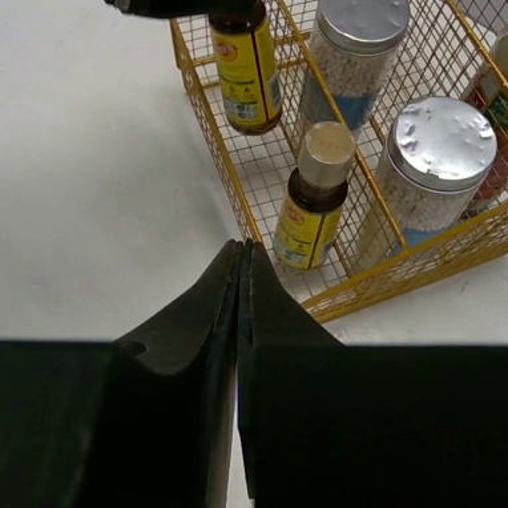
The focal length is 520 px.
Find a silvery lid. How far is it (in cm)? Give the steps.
Position in the image: (442, 141)
Endpoints: (393, 127), (492, 160)
Size in the image = sqrt((492 - 393)^2 + (160 - 127)^2) = 104 px
Actual size ≈ 5.5 cm
Distance from the camera = focal length * actual size / size in the image = 520 * 5.5 / 104 = 27.5 cm
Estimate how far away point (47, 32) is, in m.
0.539
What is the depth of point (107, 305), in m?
0.425
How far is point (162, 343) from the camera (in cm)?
7.8
